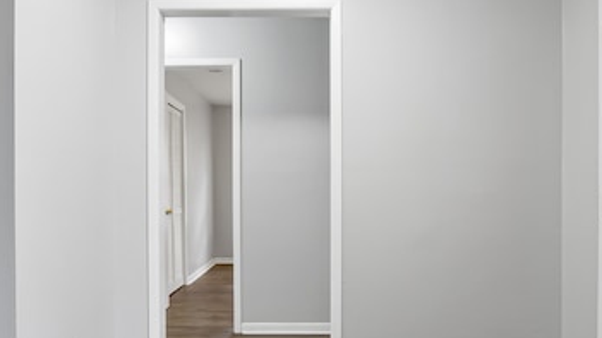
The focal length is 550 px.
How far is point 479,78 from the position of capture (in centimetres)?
290

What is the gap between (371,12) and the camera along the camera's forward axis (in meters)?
2.91

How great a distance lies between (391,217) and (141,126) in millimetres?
1405

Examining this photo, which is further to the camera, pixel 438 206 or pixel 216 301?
pixel 216 301

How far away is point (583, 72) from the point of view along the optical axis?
2691 millimetres

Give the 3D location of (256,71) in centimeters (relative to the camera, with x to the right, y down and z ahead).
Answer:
(-34, -75, 425)

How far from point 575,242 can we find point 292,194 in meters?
2.05

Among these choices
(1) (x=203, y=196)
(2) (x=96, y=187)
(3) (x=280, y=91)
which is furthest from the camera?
(1) (x=203, y=196)

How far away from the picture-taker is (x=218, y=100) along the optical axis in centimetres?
821

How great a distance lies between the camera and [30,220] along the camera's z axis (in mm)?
2007

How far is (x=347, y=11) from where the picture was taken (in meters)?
2.92

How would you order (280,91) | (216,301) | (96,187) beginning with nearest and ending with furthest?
1. (96,187)
2. (280,91)
3. (216,301)

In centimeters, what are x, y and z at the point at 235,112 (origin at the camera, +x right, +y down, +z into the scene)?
(-49, -42, 417)

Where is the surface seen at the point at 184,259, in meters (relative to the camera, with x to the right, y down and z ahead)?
(-1.40, 1.09, 6.53)

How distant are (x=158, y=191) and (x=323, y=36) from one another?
202 cm

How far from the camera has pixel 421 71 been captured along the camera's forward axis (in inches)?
114

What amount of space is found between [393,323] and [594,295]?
972 mm

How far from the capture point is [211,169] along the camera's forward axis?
864 cm

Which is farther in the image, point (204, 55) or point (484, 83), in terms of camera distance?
point (204, 55)

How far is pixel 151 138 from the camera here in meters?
2.90

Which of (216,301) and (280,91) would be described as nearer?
(280,91)

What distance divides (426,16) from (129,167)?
69.0 inches

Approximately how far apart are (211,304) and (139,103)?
2884 mm
